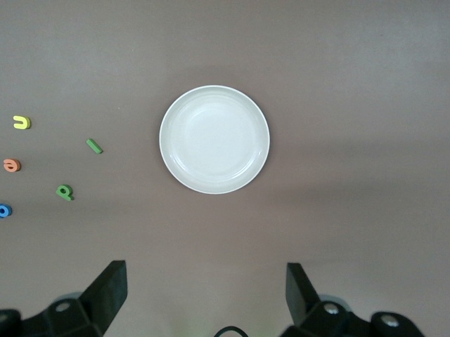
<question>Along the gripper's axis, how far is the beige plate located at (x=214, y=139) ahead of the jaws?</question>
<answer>Approximately 36 centimetres.</answer>
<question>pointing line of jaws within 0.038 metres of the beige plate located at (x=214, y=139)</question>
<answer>no</answer>
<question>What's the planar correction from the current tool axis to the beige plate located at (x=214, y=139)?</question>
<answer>Left by 1 centimetre; up by 8 centimetres.</answer>
